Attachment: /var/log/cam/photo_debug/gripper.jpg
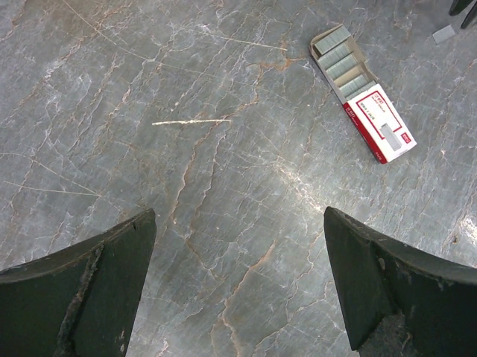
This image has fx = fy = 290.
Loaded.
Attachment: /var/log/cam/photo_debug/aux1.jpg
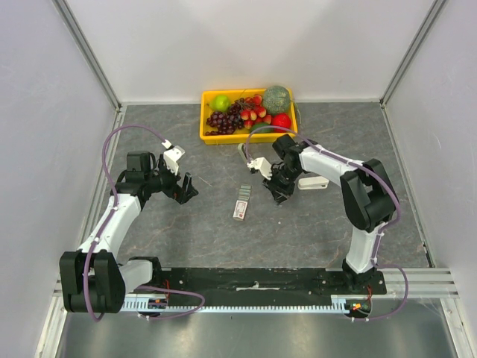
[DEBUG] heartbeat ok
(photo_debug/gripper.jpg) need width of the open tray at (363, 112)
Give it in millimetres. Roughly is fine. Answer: 42
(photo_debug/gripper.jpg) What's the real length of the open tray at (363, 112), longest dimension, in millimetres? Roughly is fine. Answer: 137
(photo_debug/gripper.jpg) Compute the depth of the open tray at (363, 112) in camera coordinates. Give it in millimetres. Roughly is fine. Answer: 271
